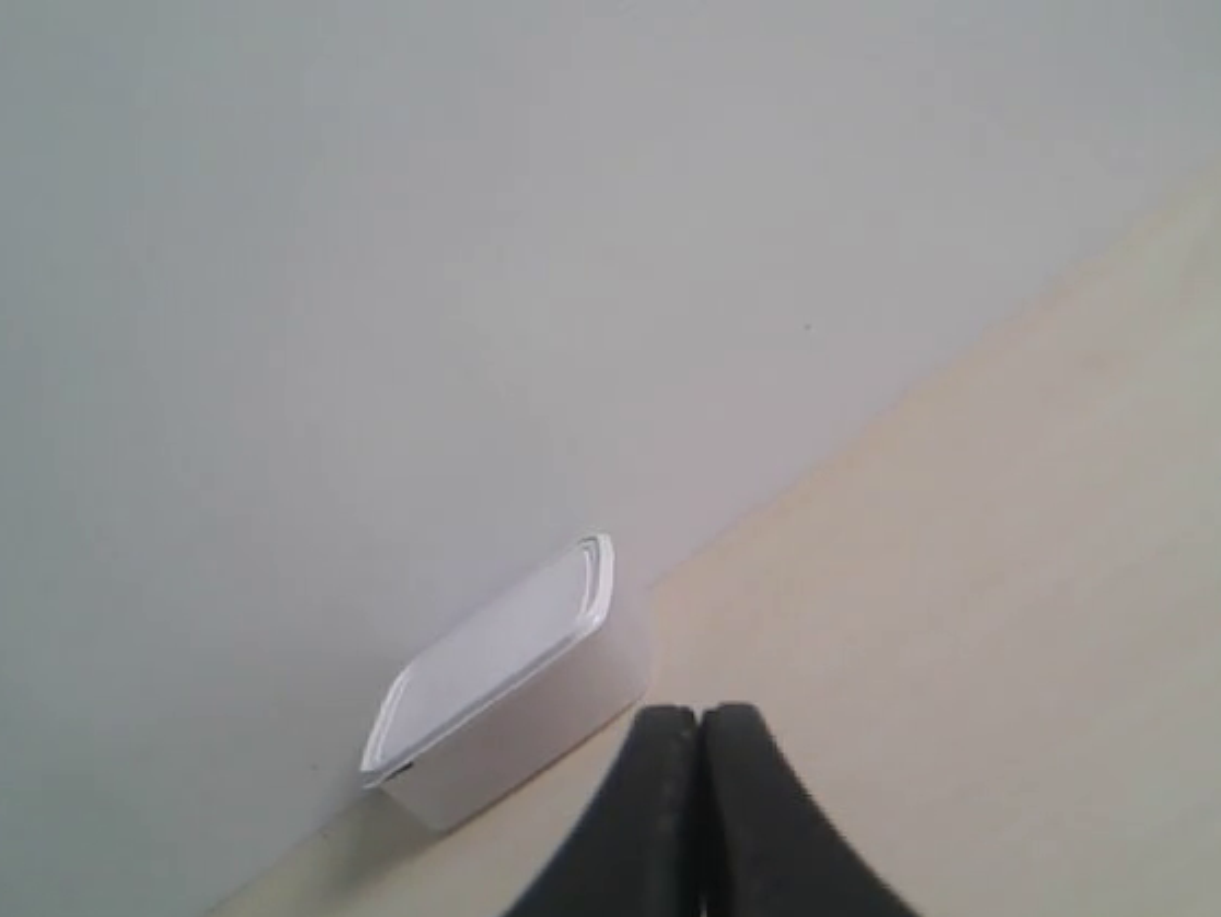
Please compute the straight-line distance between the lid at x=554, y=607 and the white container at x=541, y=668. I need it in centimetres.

About 5.7 centimetres

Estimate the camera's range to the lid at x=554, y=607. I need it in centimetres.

About 64.9 centimetres

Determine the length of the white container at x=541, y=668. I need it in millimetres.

About 185 millimetres

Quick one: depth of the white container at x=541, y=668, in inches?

About 23.6 inches

